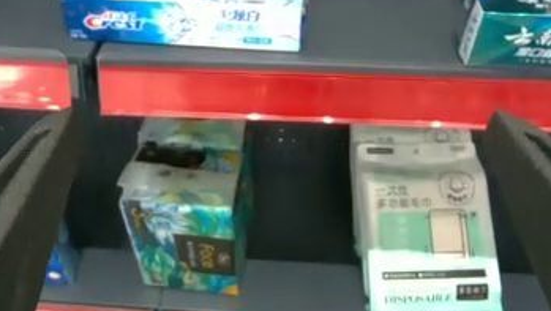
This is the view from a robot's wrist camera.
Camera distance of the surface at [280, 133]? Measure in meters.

~0.756 m

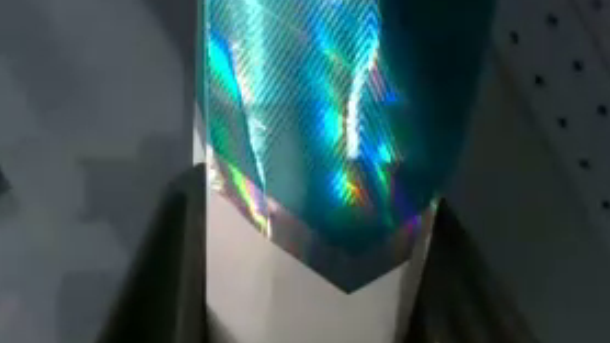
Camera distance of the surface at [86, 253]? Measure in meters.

~0.252 m

